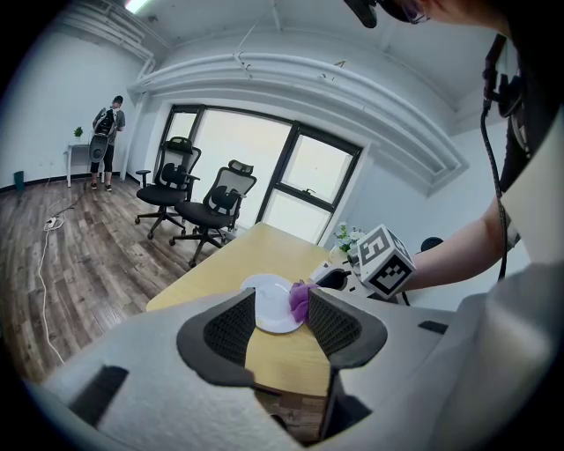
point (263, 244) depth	0.50 m
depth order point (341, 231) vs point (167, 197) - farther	Point (167, 197)
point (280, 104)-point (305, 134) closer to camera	Point (280, 104)
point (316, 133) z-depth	1.52 m
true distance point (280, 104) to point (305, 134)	0.49 m
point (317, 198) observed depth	1.78 m
